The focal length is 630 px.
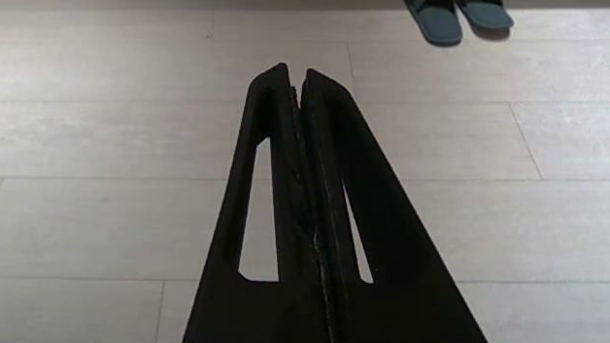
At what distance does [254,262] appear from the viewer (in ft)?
2.909

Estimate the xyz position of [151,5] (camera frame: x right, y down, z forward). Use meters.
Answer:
(-0.354, -0.381, 1.382)

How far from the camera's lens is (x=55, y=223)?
954 millimetres

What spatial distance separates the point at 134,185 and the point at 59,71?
0.362 meters

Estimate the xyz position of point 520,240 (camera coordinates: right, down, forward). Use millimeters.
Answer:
(318, 100, 980)

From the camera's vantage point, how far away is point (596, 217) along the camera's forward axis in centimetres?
101.8

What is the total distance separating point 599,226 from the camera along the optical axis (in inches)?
39.60

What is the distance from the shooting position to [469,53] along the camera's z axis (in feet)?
4.262

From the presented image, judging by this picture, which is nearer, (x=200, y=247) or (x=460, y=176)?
(x=200, y=247)

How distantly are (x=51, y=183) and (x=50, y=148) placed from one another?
87 mm

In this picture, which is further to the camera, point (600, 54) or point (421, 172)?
point (600, 54)

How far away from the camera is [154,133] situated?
3.610 ft

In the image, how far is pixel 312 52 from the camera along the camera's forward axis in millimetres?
1278

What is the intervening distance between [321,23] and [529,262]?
0.669 meters

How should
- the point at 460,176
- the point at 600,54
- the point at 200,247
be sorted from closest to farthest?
1. the point at 200,247
2. the point at 460,176
3. the point at 600,54

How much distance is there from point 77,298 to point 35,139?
35.1cm

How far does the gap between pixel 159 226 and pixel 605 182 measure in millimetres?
725

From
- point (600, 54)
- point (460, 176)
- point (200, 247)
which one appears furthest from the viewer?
point (600, 54)

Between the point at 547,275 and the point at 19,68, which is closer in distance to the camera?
the point at 547,275

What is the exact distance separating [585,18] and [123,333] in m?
1.156

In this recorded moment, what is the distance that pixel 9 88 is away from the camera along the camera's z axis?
1166 mm

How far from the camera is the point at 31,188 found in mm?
1000

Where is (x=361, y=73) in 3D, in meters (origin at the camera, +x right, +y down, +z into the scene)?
(0.109, -0.197, 1.242)
